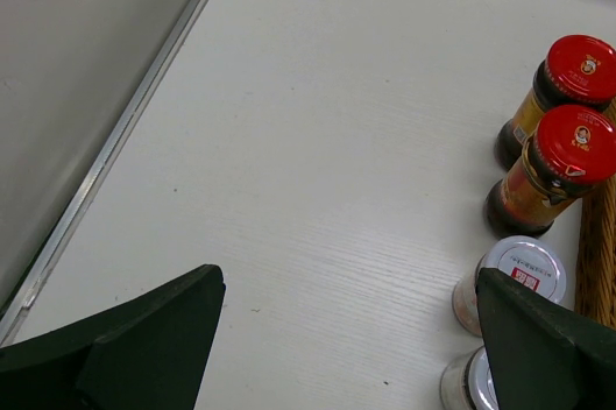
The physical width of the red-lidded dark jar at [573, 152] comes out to 0.056 m.
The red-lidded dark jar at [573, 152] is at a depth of 0.326 m.
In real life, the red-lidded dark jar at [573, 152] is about 0.139 m long.
